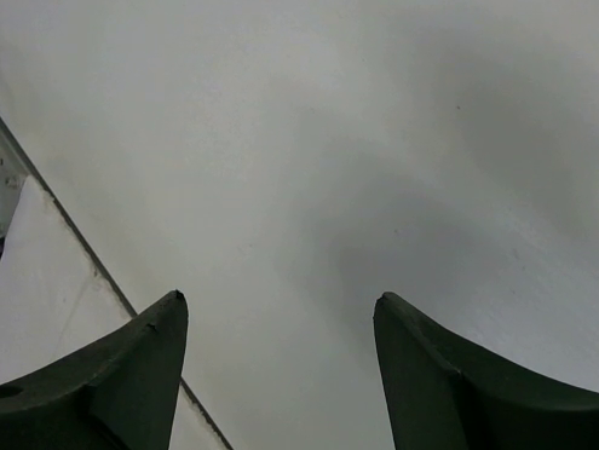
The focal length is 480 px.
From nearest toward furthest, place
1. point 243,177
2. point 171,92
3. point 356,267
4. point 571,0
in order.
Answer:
point 571,0, point 356,267, point 243,177, point 171,92

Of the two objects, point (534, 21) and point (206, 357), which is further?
point (206, 357)

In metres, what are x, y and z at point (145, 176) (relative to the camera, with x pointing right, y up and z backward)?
(-0.114, 0.036, -0.351)

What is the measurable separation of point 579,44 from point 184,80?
0.229m

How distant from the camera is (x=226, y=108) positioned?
302 millimetres

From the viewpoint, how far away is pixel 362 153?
25.4cm

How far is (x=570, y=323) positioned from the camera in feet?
0.679

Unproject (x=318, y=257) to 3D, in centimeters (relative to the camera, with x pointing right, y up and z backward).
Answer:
(1.1, -1.9, -27.5)

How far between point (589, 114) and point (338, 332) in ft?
0.534

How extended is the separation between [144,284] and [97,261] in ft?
0.201

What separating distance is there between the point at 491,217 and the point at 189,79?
21.1 cm

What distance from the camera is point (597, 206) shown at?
0.650ft

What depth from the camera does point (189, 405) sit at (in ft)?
1.129

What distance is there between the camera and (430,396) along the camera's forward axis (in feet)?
0.308

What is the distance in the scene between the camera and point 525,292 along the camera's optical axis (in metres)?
0.216

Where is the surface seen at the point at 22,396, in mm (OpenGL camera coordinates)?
(-42, -26, -70)

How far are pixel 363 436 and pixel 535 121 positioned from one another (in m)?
0.188

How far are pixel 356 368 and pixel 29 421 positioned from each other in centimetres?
22.9

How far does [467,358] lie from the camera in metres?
0.091

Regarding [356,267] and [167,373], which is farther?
[356,267]

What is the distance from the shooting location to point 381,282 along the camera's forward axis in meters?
0.254

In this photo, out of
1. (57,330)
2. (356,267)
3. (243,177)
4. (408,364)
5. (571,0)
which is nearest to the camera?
(408,364)

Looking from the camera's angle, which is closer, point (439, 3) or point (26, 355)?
point (439, 3)
